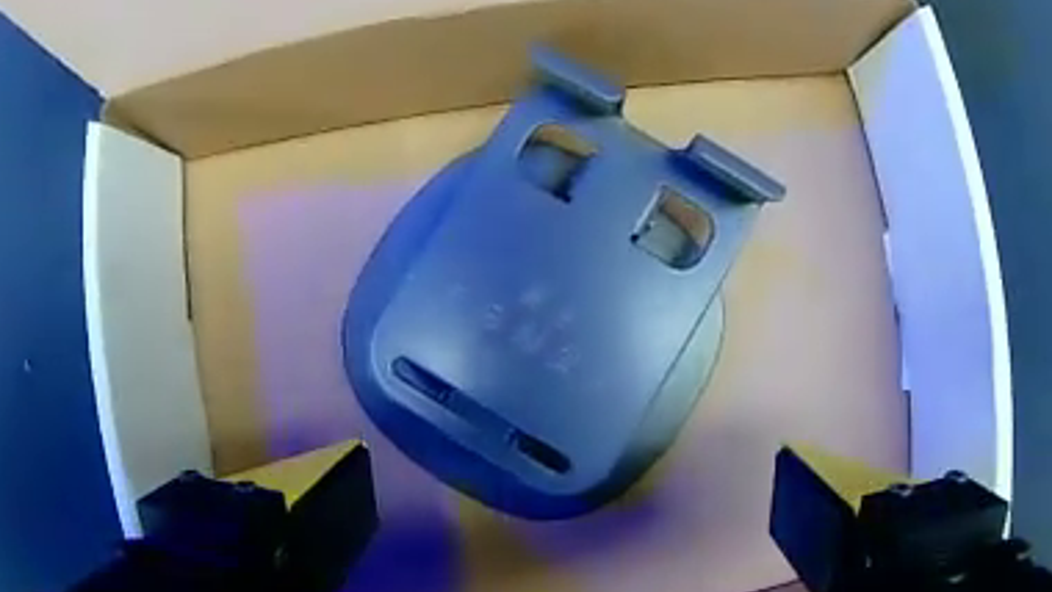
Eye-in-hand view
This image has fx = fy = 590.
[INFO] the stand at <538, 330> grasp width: 7.9 cm
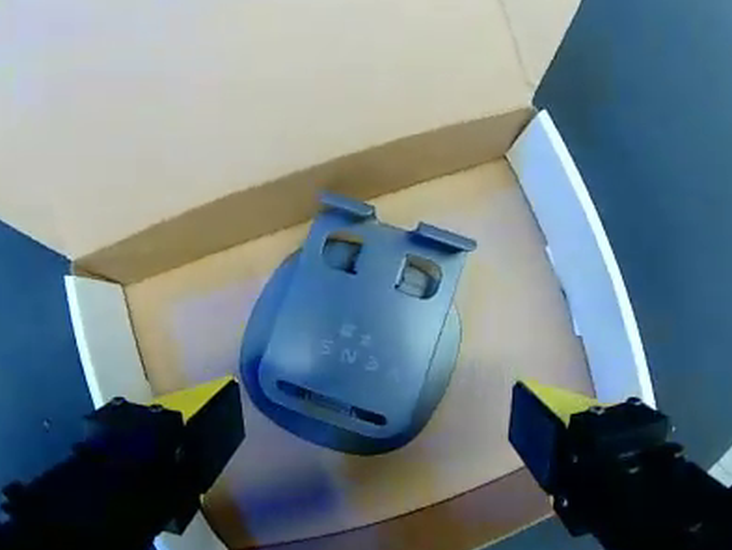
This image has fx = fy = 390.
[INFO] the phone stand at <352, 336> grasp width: 8.1 cm
